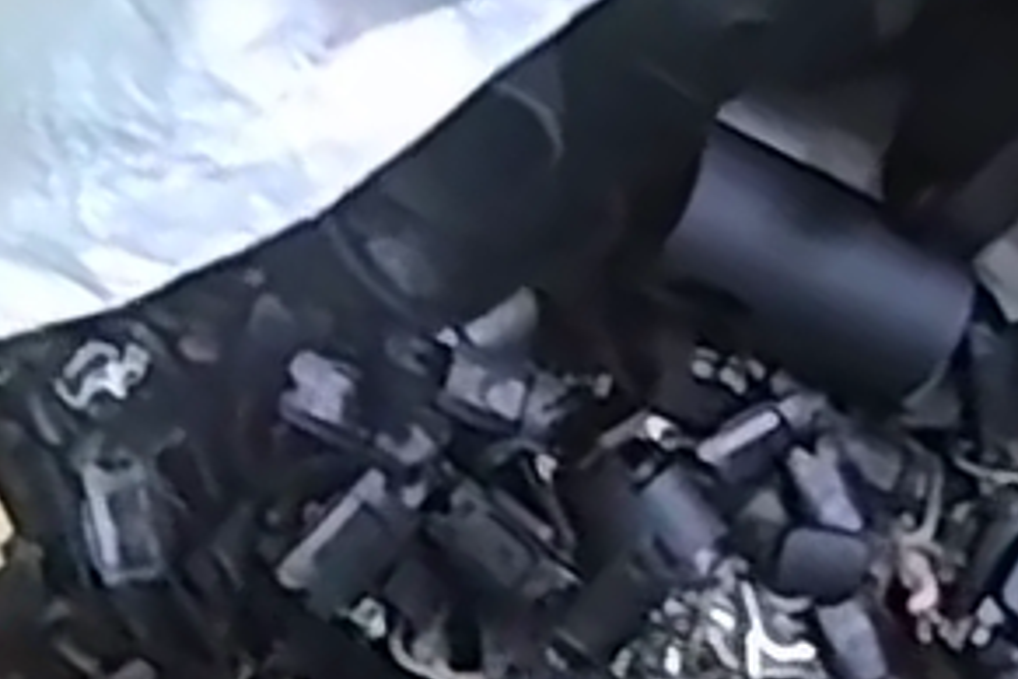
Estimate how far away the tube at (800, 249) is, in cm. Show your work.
Endpoints: (684, 201), (957, 354)
True span ≈ 5.3 cm
Span in pixels = √((957 - 684)² + (354 - 201)²) = 313 px
Focal length ≈ 2010 px
Distance from the camera = focal length · true span / span in pixels = 2010 · 5.3 / 313 = 34.0 cm
